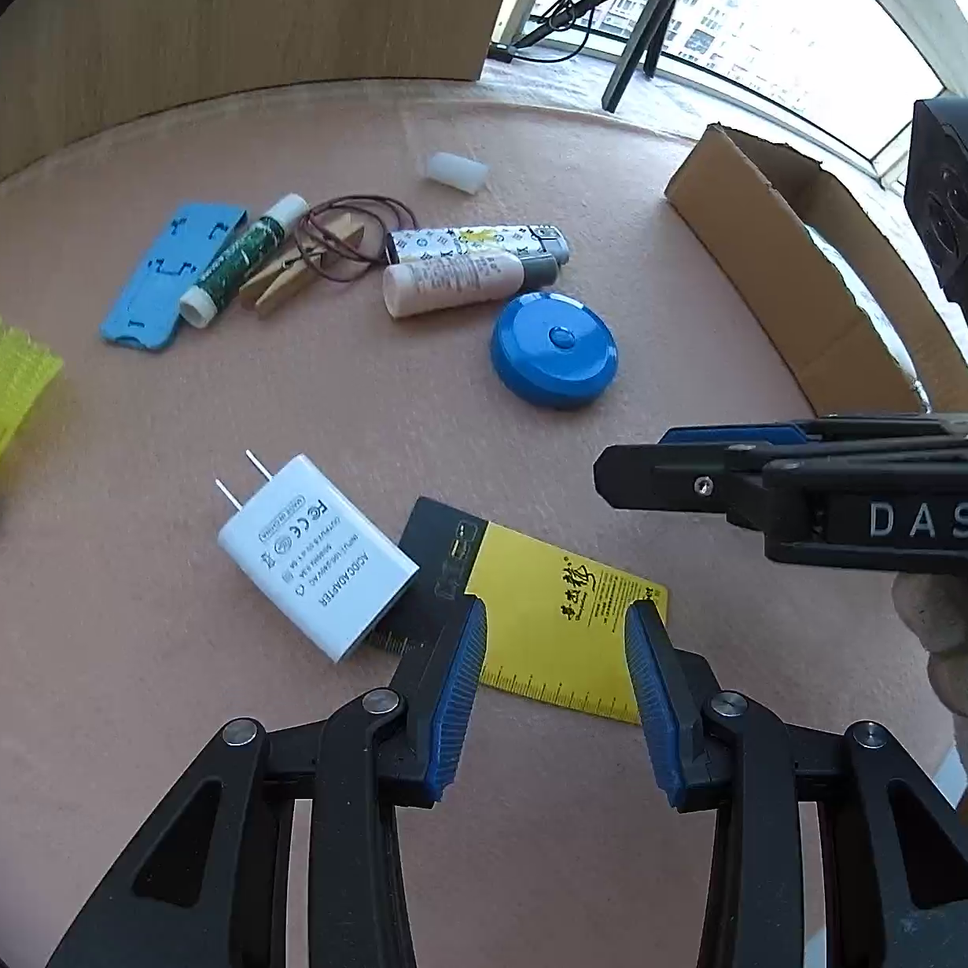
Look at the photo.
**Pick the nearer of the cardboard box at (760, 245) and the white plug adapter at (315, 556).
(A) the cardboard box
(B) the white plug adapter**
B

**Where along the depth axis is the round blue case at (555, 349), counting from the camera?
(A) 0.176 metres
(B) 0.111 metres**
A

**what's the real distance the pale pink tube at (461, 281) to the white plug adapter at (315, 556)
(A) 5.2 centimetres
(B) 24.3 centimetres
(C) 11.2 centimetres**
C

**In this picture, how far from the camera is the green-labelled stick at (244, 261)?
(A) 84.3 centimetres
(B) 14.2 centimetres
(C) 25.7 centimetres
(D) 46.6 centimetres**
B

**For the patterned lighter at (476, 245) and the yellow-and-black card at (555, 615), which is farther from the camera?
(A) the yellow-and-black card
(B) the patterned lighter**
B

